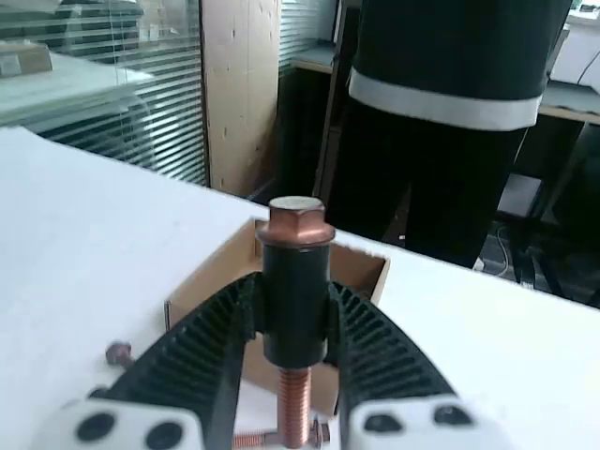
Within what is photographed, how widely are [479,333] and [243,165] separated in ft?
3.453

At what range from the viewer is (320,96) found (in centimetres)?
167.7

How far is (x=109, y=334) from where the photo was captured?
363 mm

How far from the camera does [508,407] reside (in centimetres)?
34.9

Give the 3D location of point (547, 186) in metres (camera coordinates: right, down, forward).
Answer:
(0.915, -0.150, 1.623)

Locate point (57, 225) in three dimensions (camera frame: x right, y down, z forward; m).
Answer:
(-0.285, 0.000, 0.482)

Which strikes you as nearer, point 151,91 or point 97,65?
point 97,65

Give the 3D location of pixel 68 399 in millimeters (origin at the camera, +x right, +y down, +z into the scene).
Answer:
(-175, 127, 308)

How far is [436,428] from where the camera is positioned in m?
0.073

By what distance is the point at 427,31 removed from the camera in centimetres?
62.6

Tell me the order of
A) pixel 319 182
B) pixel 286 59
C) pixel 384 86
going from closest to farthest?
pixel 384 86 < pixel 319 182 < pixel 286 59

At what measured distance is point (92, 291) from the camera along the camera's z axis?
1.322 feet

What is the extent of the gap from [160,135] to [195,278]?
817 mm

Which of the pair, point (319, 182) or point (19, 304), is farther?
point (319, 182)

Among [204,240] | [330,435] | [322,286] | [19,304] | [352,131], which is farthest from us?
[352,131]

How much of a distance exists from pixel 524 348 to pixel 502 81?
406 mm

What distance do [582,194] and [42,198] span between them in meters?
1.726

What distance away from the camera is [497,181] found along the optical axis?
2.623 feet

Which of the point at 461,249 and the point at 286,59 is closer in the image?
the point at 461,249

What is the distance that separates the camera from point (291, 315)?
12.8 cm

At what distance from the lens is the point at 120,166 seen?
61.7cm

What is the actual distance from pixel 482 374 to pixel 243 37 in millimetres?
1094

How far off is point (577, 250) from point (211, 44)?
61.20 inches
